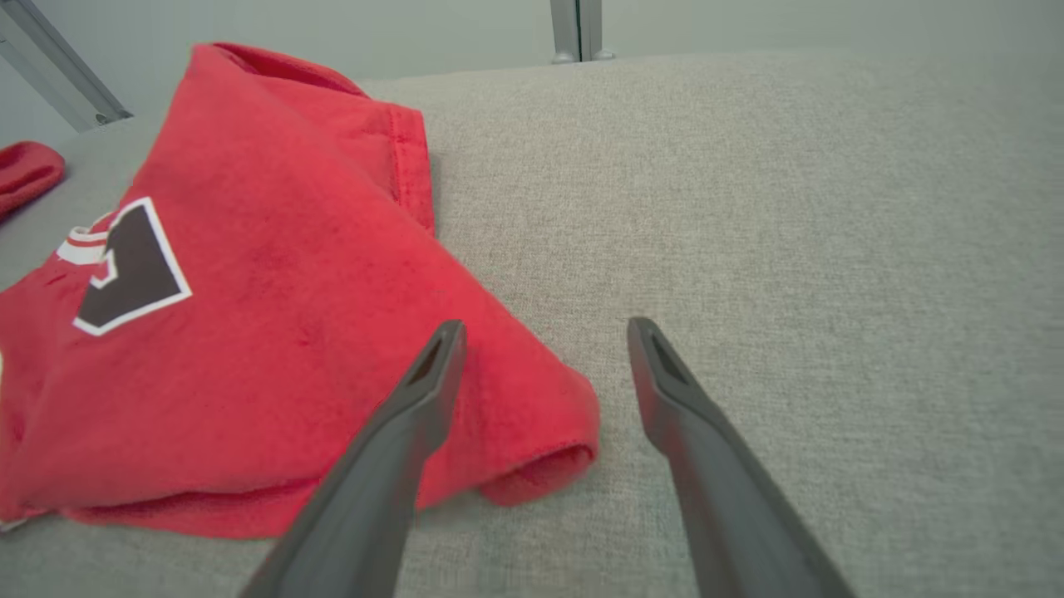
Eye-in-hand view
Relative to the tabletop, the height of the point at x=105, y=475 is 2.4 centimetres.
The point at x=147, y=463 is 2.3 centimetres above the tabletop.
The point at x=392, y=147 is 2.8 centimetres above the tabletop.
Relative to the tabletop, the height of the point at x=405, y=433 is 7.0 centimetres.
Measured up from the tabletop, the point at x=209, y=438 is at 2.2 centimetres.
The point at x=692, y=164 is 0.0 centimetres above the tabletop.
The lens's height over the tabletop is 14.0 centimetres.
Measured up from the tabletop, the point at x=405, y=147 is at 2.6 centimetres.
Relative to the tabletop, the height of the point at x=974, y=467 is 0.0 centimetres.
